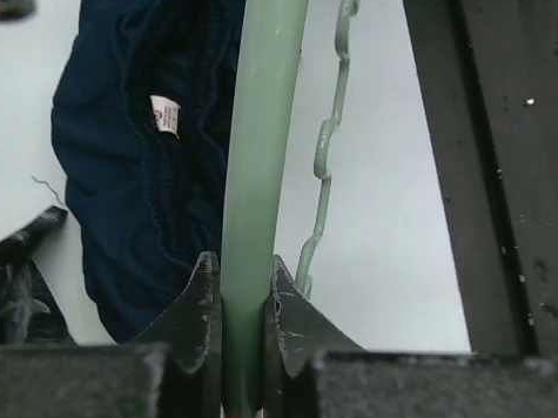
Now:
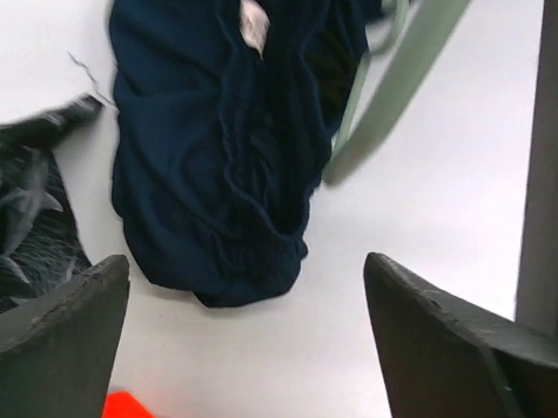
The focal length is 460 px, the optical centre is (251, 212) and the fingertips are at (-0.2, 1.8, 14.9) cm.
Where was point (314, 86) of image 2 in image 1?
[219, 152]
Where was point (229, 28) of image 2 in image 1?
[138, 125]
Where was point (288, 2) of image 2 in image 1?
[190, 88]
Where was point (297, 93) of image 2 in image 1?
[209, 161]
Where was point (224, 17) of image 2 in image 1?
[132, 117]
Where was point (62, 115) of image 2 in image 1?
[26, 231]
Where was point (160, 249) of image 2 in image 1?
[131, 326]
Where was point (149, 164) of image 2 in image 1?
[105, 254]
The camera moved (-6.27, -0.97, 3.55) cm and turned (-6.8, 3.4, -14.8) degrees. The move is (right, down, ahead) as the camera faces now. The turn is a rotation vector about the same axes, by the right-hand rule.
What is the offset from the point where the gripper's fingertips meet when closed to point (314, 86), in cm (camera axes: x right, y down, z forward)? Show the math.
Match in image 1: (219, 152)
Lens distortion: small
With the camera's turn undone = (219, 152) rotated by (6.8, -3.4, 14.8) degrees = (215, 85)
Shift in x = 215 - 314 = -99 px
Pixels from centre = 215 - 251 = -36 px
Depth = (focal length · move right - pixels from centre · move ahead) / shift = (460 · (-6.27) - (-36) · 3.55) / (-99) = (-2884.2 - (-127.8)) / (-99) = -2756.4 / (-99) = 27.8 cm
Right of the camera = (x - centre x) · depth / focal length = (314 - 251) · 27.8 / 460 = 3.8 cm
Down from the camera = (y - centre y) · depth / focal length = (86 - 212) · 27.8 / 460 = -7.6 cm
Offset = (right, down, depth) - fingertips = (3.8, -7.6, 27.8) - (-0.2, 1.8, 14.9) = (4.0, -9.4, 12.9) cm
Between the fingers? no
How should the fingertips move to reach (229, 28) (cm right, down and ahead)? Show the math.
Match in image 1: (138, 125)
Lens distortion: small
With the camera's turn undone = (138, 125) rotated by (6.8, -3.4, 14.8) degrees = (139, 34)
Shift in x = 139 - 229 = -90 px
Pixels from centre = 139 - 251 = -112 px
Depth = (focal length · move right - pixels from centre · move ahead) / shift = (460 · (-6.27) - (-112) · 3.55) / (-90) = (-2884.2 - (-397.6)) / (-90) = -2486.6 / (-90) = 27.6 cm
Right of the camera = (x - centre x) · depth / focal length = (229 - 251) · 27.6 / 460 = -1.3 cm
Down from the camera = (y - centre y) · depth / focal length = (28 - 212) · 27.6 / 460 = -11.0 cm
Offset = (right, down, depth) - fingertips = (-1.3, -11.0, 27.6) - (-0.2, 1.8, 14.9) = (-1.1, -12.8, 12.7) cm
Between the fingers? no
